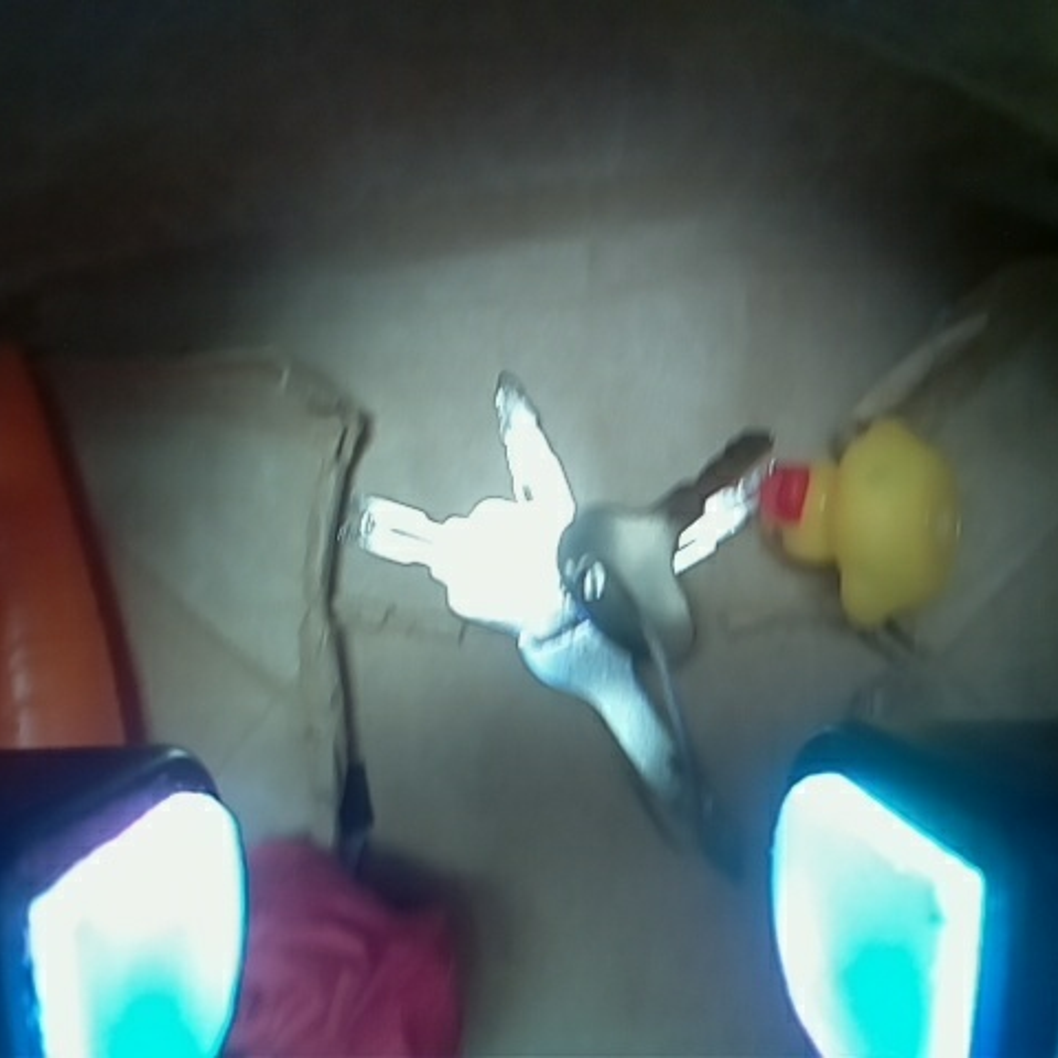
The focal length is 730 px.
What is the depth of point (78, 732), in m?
0.137
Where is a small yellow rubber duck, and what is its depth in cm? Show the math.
Pixel: (873, 512)
Edge pixels: (797, 559), (954, 485)
Size in the image = √((954 - 797)² + (559 - 485)²) = 174 px
Real size ≈ 2.8 cm
Depth = focal length · real size / size in the image = 730 · 2.8 / 174 = 11.7 cm
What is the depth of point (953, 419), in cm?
13.2
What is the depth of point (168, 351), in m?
0.150
